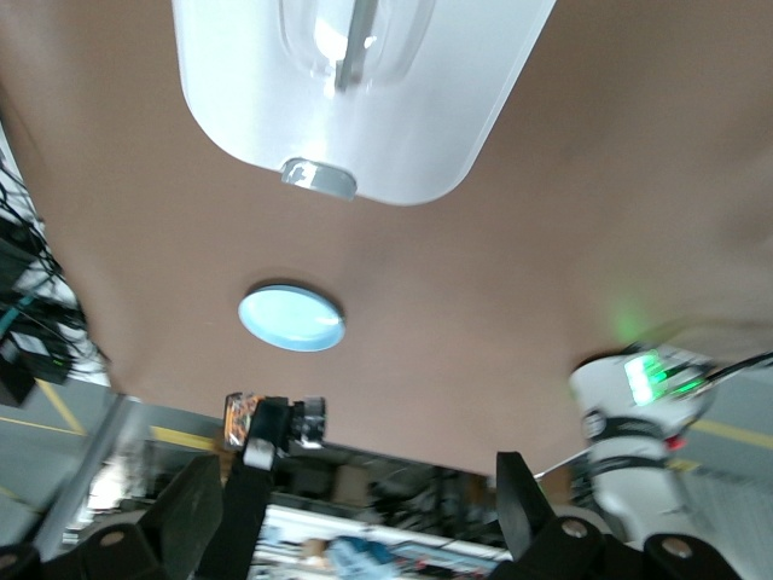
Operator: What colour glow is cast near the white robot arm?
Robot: A green glow
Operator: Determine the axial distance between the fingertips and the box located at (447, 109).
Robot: 21.5 centimetres
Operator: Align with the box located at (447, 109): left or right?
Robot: Right
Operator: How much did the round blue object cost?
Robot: Can't tell from the photo
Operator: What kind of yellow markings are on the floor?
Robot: Lines
